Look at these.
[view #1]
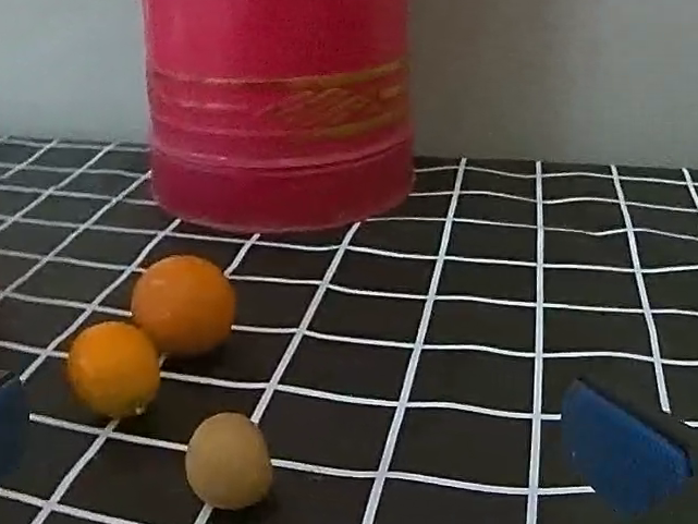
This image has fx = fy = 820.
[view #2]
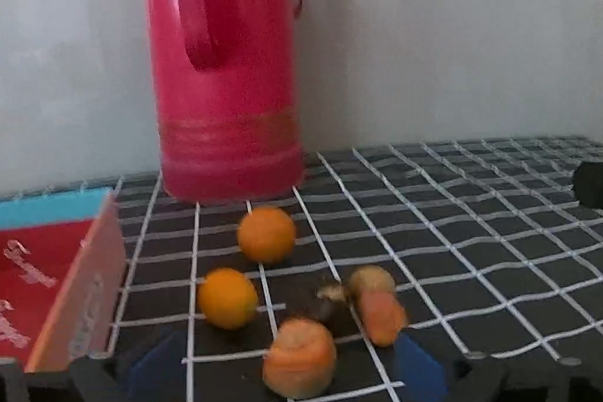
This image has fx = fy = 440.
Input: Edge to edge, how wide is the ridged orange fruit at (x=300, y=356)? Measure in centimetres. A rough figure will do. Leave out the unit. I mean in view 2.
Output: 3
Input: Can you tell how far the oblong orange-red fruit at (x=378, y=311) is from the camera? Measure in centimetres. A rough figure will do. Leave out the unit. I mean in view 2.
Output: 22
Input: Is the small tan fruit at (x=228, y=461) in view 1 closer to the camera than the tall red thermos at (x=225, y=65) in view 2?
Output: Yes
